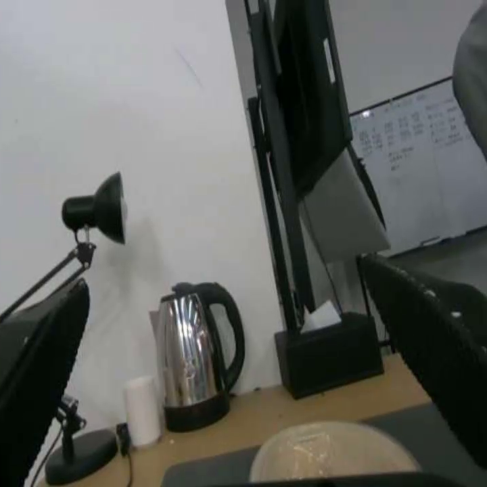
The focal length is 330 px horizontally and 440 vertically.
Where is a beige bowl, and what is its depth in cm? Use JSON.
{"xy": [314, 450], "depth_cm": 38.2}
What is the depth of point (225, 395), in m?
0.725
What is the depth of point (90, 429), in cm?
87.4
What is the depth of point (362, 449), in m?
0.351
